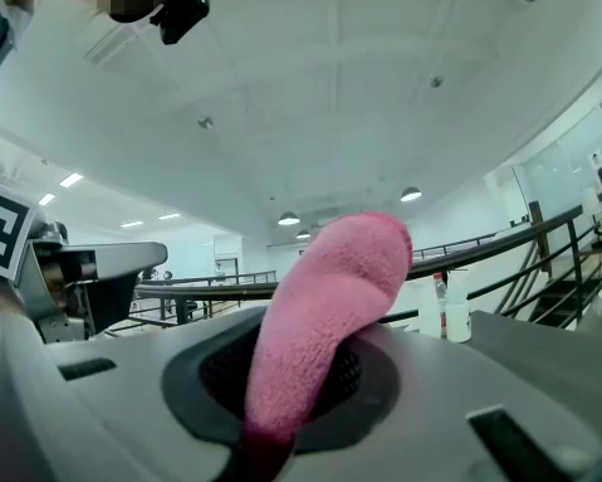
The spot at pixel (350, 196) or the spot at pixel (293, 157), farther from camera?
spot at pixel (350, 196)
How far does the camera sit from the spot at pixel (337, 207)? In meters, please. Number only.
6.98
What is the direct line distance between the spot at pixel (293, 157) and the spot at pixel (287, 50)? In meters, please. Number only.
2.38
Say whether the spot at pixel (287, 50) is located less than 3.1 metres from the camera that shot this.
Yes
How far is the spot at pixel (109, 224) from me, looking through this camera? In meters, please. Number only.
4.88
